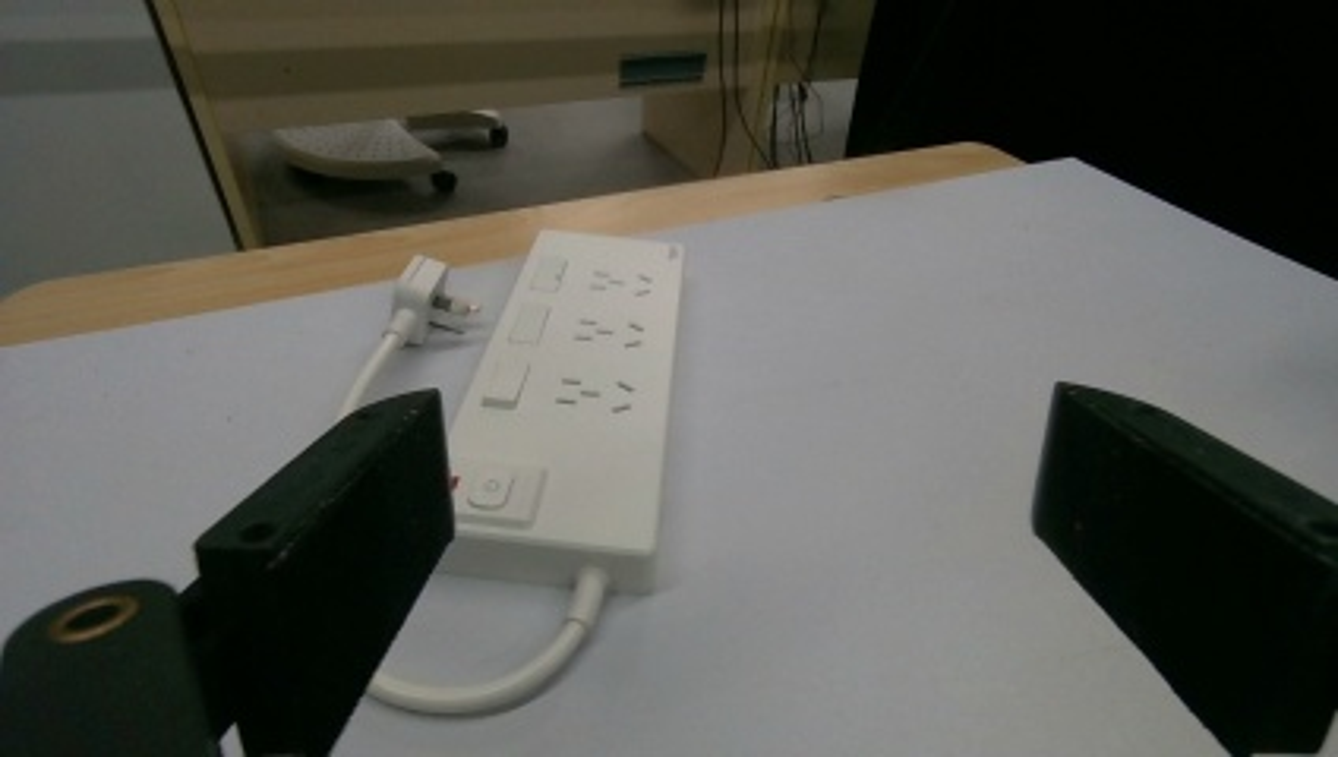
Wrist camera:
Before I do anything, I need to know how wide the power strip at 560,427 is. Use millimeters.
84 millimeters.
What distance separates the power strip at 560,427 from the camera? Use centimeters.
28 centimeters.
